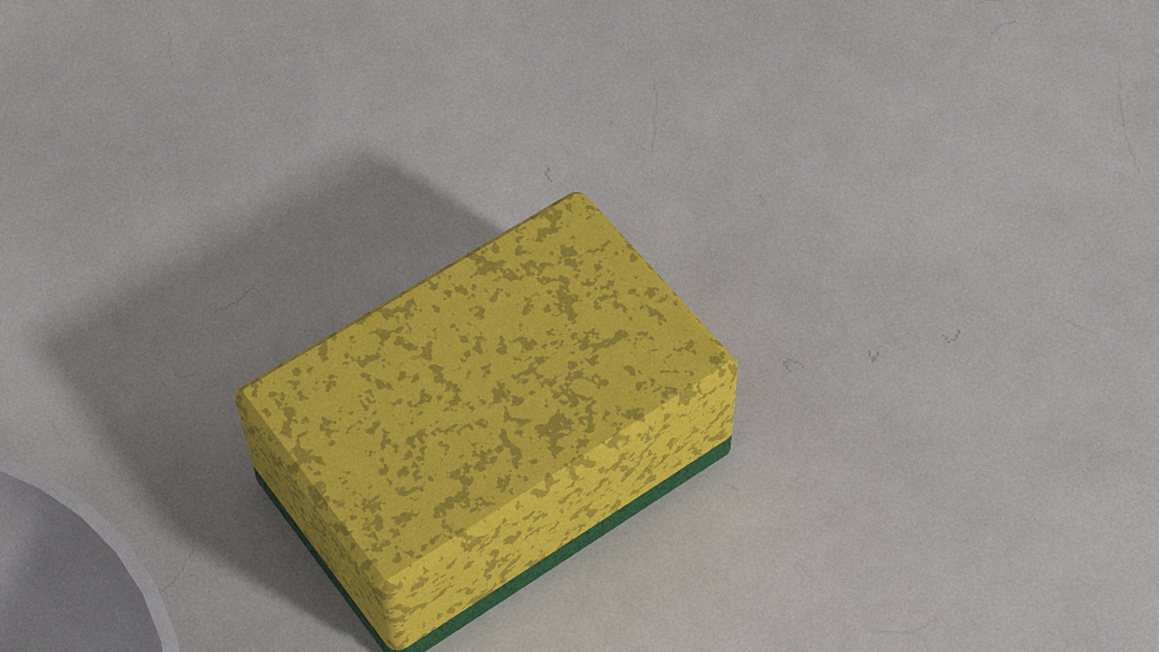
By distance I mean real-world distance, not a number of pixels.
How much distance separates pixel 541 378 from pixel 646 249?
0.071m

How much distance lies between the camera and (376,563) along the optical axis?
1.399 feet

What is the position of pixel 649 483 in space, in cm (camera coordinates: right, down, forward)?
(1.5, 3.3, 46.4)

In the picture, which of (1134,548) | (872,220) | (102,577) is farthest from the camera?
(872,220)

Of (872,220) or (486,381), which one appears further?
(872,220)

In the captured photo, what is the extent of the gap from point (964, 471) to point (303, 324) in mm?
150

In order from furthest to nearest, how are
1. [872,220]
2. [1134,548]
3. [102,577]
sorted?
[872,220] > [1134,548] > [102,577]

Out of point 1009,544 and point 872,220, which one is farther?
point 872,220

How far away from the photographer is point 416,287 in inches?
18.17

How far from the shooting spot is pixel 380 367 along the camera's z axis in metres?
0.451

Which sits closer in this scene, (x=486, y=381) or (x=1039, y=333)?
(x=486, y=381)

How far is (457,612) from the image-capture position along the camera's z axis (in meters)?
0.450

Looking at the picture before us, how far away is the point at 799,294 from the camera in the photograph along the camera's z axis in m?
0.502

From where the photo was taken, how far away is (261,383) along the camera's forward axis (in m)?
0.449

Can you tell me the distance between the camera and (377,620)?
17.41 inches

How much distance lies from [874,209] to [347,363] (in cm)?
13.6

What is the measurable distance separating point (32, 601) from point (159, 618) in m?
0.042

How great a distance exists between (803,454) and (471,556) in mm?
84

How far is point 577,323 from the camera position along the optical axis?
1.497ft

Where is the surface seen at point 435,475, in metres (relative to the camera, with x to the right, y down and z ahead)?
(-0.028, 0.029, 0.437)

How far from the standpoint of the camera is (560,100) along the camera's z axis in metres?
0.534

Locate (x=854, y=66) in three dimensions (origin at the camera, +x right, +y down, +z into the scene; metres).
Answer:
(0.067, -0.063, 0.539)
